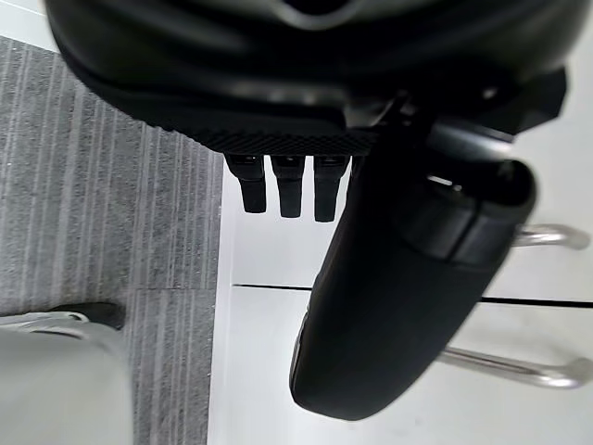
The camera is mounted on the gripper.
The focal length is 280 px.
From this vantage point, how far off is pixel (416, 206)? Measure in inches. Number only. 2
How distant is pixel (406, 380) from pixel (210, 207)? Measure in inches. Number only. 25
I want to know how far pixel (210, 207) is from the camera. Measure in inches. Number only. 25
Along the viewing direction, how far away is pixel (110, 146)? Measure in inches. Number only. 21
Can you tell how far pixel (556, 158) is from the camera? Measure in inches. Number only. 6
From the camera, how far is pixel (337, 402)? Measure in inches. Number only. 3
